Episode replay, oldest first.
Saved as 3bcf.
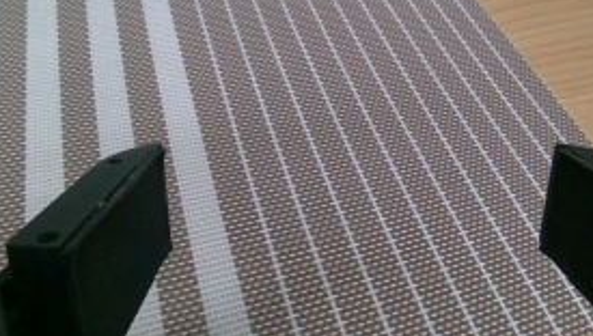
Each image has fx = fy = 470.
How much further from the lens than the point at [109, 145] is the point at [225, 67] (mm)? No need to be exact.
26
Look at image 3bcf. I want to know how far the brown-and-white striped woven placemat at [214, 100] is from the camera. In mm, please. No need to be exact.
176
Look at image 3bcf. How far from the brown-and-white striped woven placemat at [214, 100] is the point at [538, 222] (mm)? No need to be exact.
125
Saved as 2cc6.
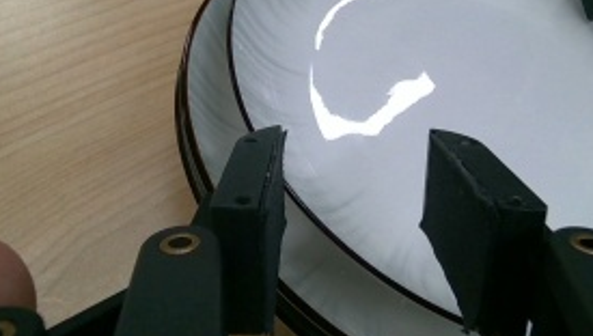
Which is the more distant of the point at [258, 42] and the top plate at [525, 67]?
top plate at [525, 67]
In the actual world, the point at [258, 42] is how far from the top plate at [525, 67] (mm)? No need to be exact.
112
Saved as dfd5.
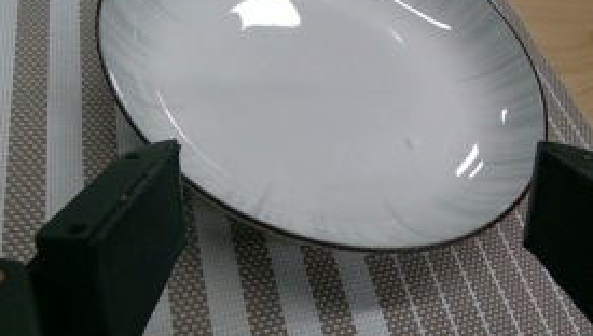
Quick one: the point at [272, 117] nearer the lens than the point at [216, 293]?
No.
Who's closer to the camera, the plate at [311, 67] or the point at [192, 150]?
point at [192, 150]
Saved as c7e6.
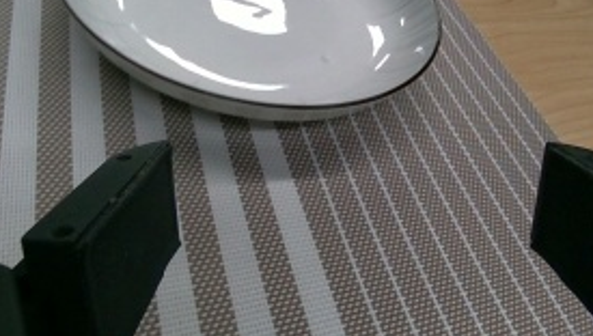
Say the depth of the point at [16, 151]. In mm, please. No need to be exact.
168
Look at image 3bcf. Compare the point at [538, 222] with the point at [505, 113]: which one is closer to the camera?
point at [538, 222]
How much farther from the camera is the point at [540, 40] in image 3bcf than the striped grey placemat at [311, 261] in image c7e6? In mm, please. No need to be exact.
53
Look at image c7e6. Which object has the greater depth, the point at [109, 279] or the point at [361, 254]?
point at [361, 254]
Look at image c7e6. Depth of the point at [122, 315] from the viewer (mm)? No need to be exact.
74
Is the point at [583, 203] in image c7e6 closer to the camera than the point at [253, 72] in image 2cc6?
Yes.
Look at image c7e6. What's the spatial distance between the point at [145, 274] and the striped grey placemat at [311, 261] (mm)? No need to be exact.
93
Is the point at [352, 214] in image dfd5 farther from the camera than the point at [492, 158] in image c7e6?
No.
